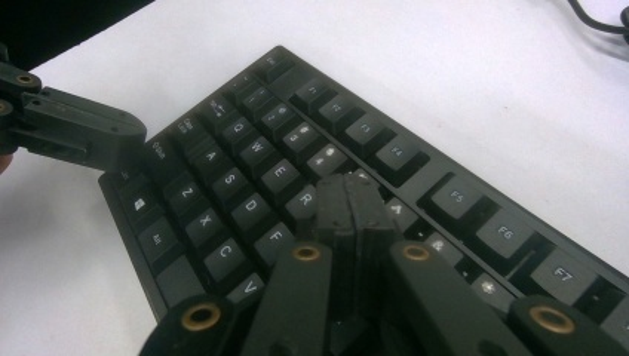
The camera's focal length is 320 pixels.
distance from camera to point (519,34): 0.182 m
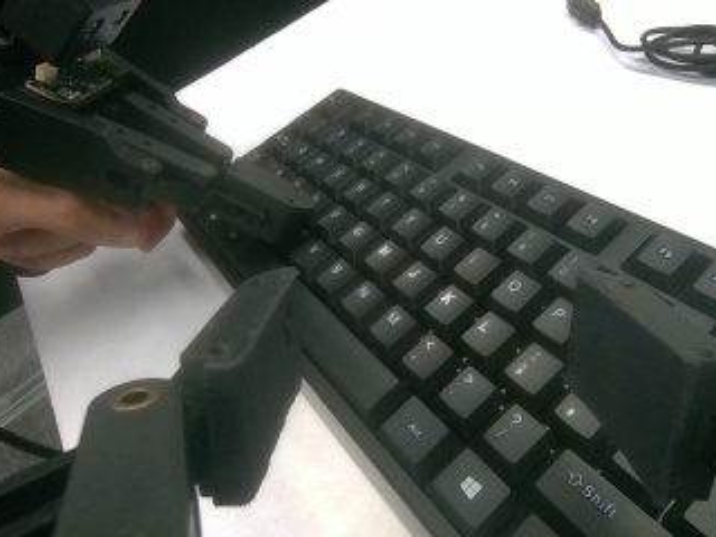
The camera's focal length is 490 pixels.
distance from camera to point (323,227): 0.223 m
